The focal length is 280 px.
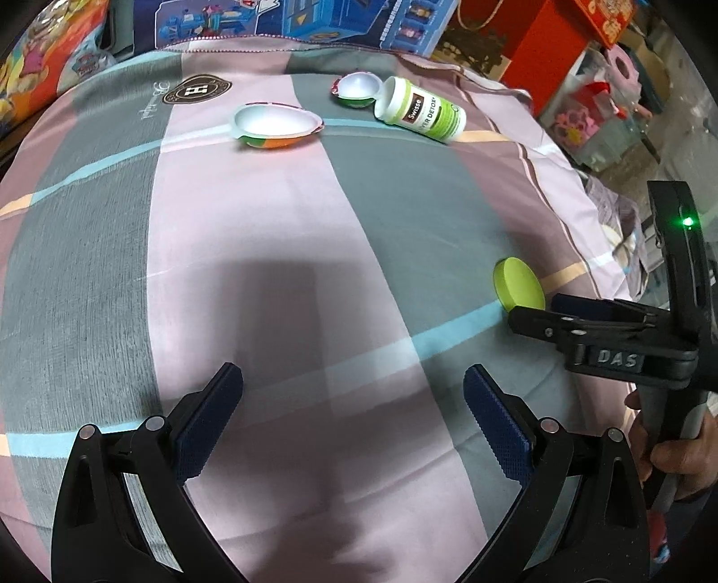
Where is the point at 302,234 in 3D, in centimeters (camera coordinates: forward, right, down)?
(15.9, -2.9, -3.4)

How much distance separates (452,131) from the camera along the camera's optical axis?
0.797 feet

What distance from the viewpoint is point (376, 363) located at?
0.137m

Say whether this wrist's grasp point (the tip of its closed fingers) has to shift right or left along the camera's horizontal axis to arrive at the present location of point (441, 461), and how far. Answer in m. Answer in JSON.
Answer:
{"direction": "right", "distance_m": 0.048}

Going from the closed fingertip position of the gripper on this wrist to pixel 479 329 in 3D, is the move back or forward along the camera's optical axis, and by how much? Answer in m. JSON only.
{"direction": "forward", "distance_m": 0.035}

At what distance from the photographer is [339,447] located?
113 mm

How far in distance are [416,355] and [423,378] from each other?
0.013 metres

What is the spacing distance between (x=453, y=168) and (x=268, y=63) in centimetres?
25.0

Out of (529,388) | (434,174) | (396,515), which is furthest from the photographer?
(434,174)

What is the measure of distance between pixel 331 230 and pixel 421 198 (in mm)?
87

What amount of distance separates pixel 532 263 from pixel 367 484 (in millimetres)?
229

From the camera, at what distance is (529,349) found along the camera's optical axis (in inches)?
6.74

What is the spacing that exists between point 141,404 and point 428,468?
0.480 feet

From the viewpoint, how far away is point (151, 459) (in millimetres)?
47

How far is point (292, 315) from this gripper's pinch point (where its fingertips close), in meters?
0.037

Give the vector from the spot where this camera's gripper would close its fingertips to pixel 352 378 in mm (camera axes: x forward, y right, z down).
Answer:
(0, 1, 8)

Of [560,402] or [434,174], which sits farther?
[434,174]

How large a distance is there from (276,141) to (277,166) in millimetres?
20

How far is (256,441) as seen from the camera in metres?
0.105

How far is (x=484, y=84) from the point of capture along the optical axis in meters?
0.339

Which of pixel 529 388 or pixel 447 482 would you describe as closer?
pixel 447 482

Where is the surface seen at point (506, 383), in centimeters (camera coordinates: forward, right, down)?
(15.3, 10.1, 6.0)

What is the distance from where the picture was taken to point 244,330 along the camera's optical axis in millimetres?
126

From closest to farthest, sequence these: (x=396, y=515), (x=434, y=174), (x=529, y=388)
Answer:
(x=396, y=515)
(x=529, y=388)
(x=434, y=174)

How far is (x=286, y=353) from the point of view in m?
0.127

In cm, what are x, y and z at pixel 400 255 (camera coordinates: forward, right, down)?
(17.3, 3.1, -2.3)
